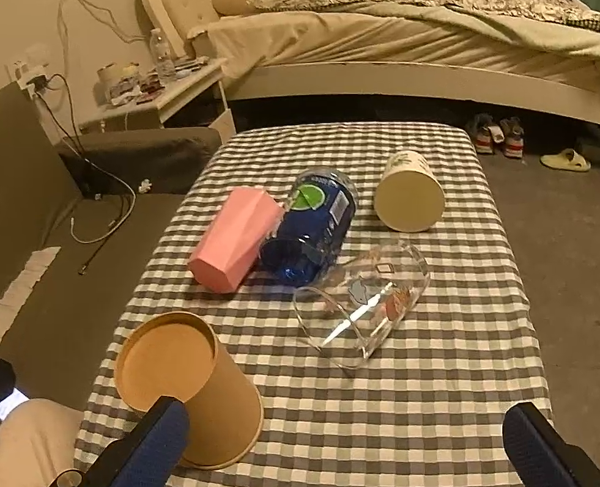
Q: Checking: how far is the bed @ (409,35) from my camera right now? (in millimeters) Just the number.
A: 1217
Q: Please tell me whether the point at (584,251) or the point at (377,335) is farther from the camera.
A: point at (584,251)
Q: From where the camera stands, is the point at (157,444) or the point at (447,213) closer?
A: point at (157,444)
Q: Where along the depth axis is the point at (420,369), counting from the camera? (in millimeters) Just the number.
A: 269
Q: How far off is the point at (403,55) from whoever took this picture? (in millimeters) Just the number.
A: 1272
Q: How far away from the viewer does the point at (113,427) sit? (in millimeters) Just the number.
A: 270
